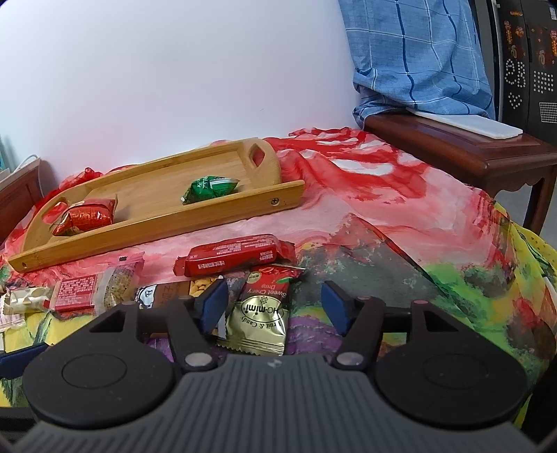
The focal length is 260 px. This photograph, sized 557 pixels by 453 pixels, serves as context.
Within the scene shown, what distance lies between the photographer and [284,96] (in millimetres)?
622

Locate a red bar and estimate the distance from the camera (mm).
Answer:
(233, 256), 183 mm

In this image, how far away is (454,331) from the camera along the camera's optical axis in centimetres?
6.2

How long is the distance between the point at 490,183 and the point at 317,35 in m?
0.544

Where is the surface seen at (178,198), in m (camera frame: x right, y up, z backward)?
(-0.118, 0.028, -0.302)

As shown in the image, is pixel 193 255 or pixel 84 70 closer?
pixel 193 255

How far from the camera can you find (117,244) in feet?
0.751

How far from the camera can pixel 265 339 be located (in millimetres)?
140

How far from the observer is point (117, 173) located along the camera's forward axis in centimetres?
41.7

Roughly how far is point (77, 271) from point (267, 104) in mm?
578

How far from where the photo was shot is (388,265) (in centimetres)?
17.6

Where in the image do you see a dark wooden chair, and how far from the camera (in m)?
[470,146], 0.333 m

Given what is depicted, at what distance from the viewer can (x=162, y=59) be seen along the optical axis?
1.693 ft

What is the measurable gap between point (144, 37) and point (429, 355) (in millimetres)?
753

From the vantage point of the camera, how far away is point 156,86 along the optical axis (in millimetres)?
549

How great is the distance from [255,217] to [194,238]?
6.3 centimetres

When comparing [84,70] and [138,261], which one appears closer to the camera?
[138,261]

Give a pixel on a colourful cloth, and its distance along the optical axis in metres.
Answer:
[400,227], 0.209 metres

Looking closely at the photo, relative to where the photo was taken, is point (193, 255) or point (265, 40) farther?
point (265, 40)

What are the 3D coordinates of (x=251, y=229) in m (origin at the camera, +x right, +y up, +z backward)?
(-0.022, -0.007, -0.237)
